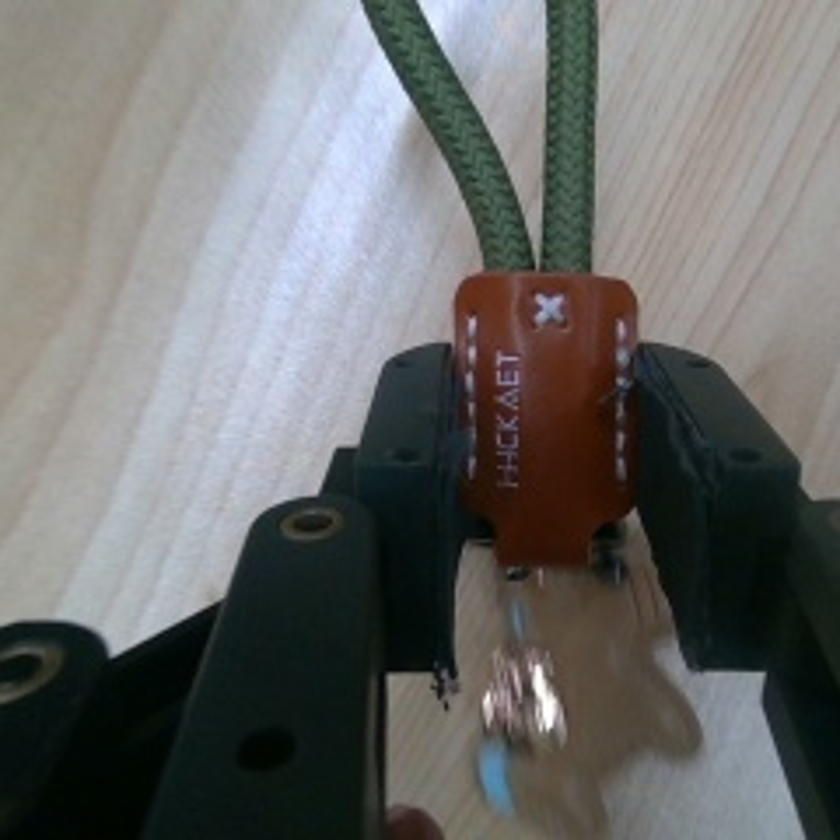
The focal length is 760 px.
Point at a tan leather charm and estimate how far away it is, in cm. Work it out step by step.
Location: (544, 323)
Edge pixels: (546, 274), (546, 565)
Apparent span = 565 - 274 = 291 px
Physical span ~ 4.0 cm
Depth = focal length * physical span / apparent span = 760 * 4.0 / 291 = 10.4 cm
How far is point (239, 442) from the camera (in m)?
0.14
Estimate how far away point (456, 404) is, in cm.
10.2
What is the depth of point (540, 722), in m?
0.14
